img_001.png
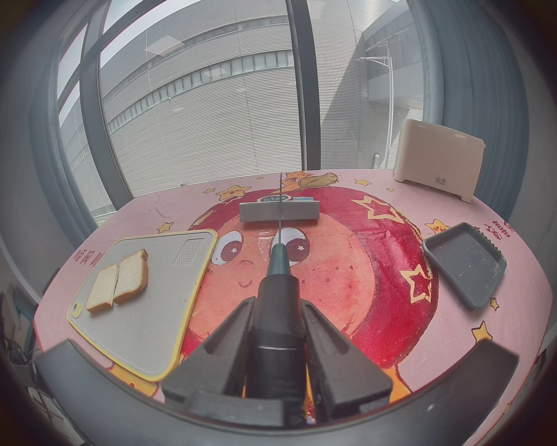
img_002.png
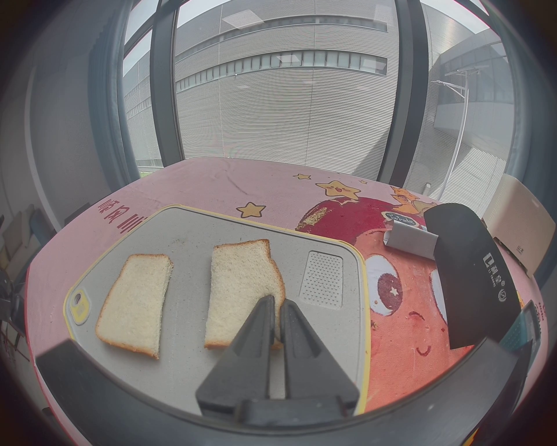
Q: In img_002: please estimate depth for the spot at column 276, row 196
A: 8.8 in
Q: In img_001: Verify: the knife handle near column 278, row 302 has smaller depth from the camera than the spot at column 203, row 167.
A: yep
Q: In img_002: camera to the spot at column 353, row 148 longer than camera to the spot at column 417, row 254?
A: yep
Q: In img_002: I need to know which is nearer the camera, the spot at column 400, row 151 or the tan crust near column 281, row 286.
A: the tan crust near column 281, row 286
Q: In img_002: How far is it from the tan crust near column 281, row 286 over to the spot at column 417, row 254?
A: 6.2 in
